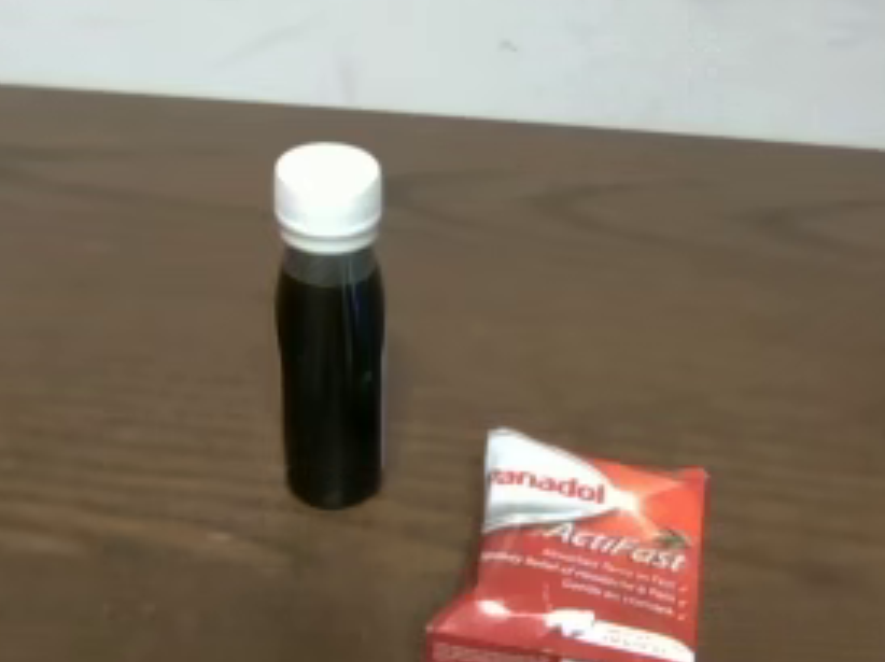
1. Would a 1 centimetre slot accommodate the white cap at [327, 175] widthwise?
Nope
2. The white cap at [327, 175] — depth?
28.9 centimetres
